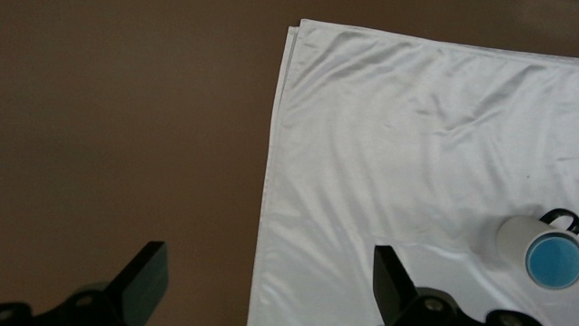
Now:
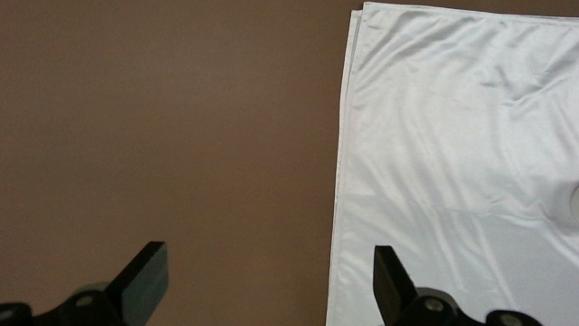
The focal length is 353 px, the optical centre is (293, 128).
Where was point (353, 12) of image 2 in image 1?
[290, 28]
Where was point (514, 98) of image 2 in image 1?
[447, 128]
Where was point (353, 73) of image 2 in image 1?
[286, 90]
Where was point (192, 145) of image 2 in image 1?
[119, 153]
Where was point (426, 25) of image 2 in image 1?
[363, 48]
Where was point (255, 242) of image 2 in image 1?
[177, 257]
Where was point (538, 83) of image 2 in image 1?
[472, 114]
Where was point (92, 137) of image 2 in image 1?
[16, 137]
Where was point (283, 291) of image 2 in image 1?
[203, 309]
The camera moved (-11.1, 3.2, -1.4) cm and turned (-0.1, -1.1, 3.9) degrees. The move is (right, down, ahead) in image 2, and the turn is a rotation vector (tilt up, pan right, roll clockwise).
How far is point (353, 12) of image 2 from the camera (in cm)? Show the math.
In image 1: (290, 28)
Lens distortion: small
Corrected for the turn = (290, 28) rotated by (0.1, 1.1, -3.9) degrees = (290, 28)
Disparity in x = 290 − 353 = -63 px
Pixels from centre = 290 − 293 = -3 px
Depth = (focal length × move right − pixels from centre × move ahead) ÷ disparity = (353 × (-11.1) − (-3) × (-1.4)) ÷ (-63) = (-3918.3 − 4.2) ÷ (-63) = -3922.5 ÷ (-63) = 62.3 cm
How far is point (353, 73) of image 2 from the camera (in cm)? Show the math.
In image 1: (286, 90)
Lens distortion: small
Corrected for the turn = (286, 90) rotated by (0.1, 1.1, -3.9) degrees = (290, 90)
Disparity in x = 290 − 353 = -63 px
Pixels from centre = 290 − 293 = -3 px
Depth = (focal length × move right − pixels from centre × move ahead) ÷ disparity = (353 × (-11.1) − (-3) × (-1.4)) ÷ (-63) = (-3918.3 − 4.2) ÷ (-63) = -3922.5 ÷ (-63) = 62.3 cm
